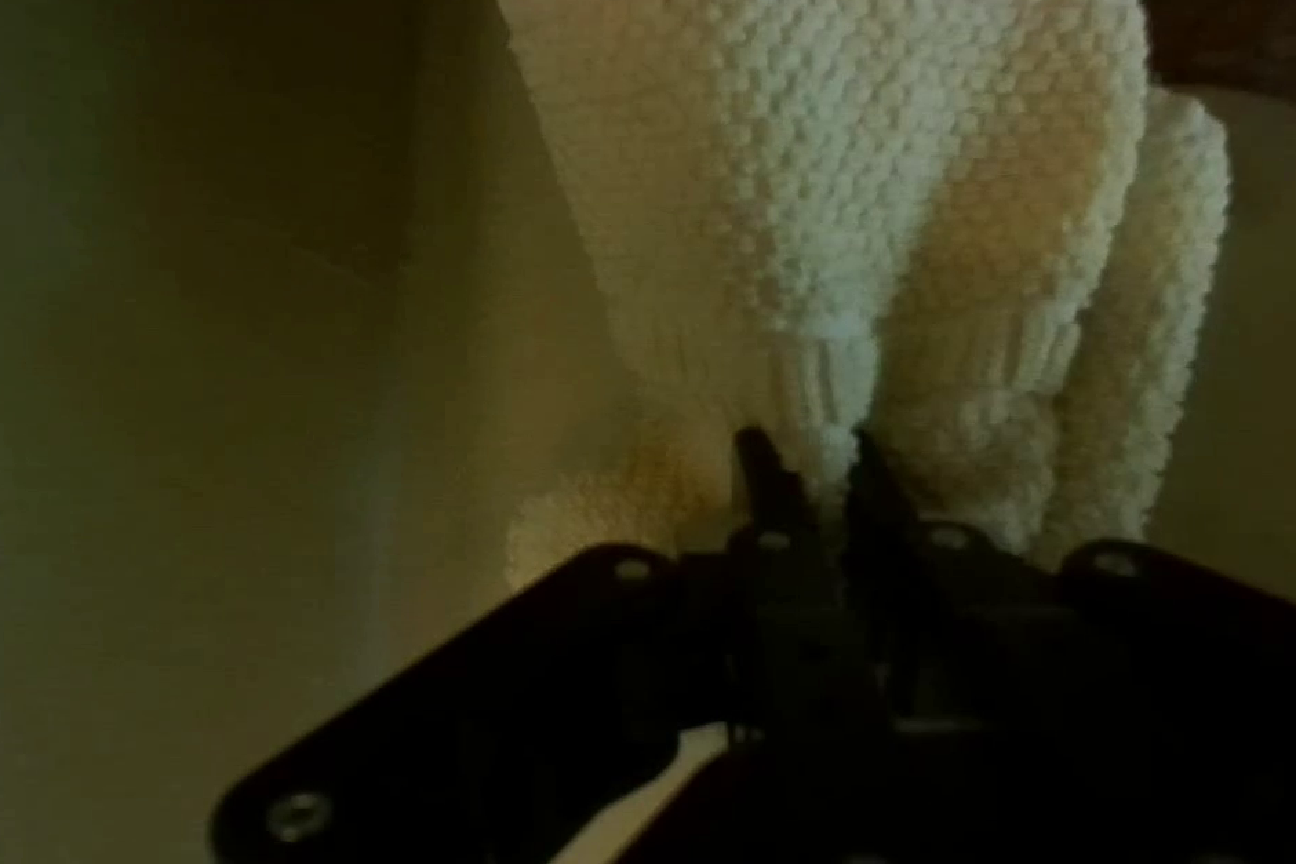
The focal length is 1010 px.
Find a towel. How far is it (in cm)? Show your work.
Pixel: (894, 183)
Edge pixels: (579, 228), (1223, 215)
Apparent size = sqrt((1223 - 579)^2 + (228 - 215)^2) = 644 px
Actual size ≈ 10.0 cm
Distance from the camera = focal length * actual size / apparent size = 1010 * 10.0 / 644 = 15.7 cm
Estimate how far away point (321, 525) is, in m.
0.42
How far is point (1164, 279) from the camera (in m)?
0.16
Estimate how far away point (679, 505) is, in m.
0.17
